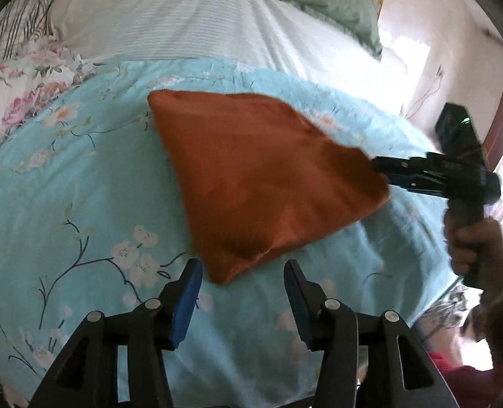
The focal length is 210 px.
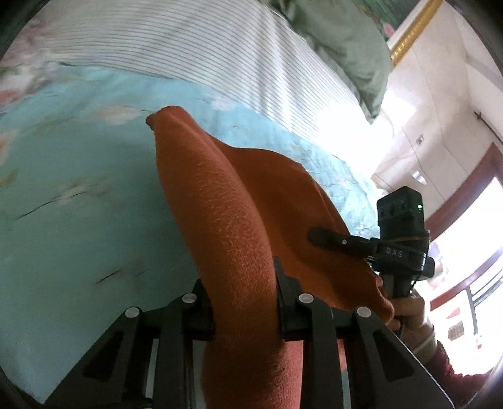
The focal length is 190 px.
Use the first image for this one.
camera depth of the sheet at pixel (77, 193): 17.2 centimetres
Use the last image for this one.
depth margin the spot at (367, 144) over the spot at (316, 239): 49.2 centimetres
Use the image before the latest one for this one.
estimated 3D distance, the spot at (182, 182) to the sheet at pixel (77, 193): 12.9 centimetres
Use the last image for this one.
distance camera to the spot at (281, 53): 35.3 centimetres
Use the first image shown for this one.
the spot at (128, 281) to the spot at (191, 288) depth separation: 3.6 centimetres
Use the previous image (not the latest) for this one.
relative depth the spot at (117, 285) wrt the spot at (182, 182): -5.1 centimetres
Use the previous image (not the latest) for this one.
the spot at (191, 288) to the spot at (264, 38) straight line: 68.0 centimetres
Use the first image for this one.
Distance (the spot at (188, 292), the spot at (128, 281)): 7.6 centimetres
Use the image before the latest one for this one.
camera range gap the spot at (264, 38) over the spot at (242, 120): 22.0 centimetres
